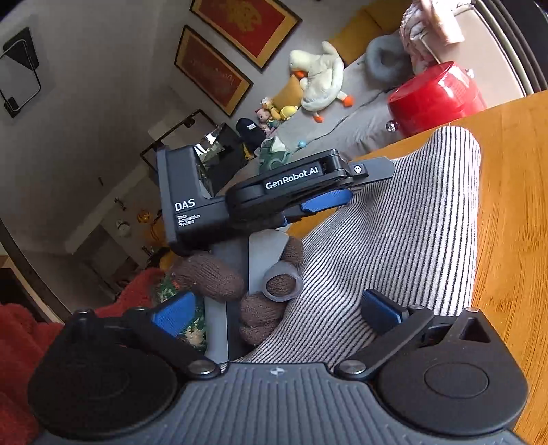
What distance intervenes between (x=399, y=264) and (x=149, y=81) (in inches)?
137.60

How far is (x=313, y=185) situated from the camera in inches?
6.32

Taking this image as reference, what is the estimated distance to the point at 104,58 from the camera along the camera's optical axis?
5.179 ft

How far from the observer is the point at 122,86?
7.255 ft

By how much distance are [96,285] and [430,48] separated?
6.33m

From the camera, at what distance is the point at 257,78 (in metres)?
2.11

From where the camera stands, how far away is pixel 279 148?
222.8 centimetres

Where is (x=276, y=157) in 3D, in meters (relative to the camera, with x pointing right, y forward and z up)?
(-0.005, 2.063, 0.616)

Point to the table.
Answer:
(514, 205)

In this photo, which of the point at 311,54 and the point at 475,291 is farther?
the point at 311,54

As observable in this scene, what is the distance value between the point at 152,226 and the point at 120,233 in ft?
8.87

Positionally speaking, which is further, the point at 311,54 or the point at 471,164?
the point at 311,54

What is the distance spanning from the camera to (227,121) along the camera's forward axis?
9.444 ft

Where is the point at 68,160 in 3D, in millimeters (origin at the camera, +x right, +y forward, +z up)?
(-2789, 2480, 960)

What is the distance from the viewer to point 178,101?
3.10m

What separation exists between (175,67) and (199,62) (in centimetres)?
50.8

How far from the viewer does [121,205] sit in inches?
184.07

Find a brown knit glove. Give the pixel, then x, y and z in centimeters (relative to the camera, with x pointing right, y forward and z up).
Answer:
(212, 277), at (-5.1, 19.7, -3.7)
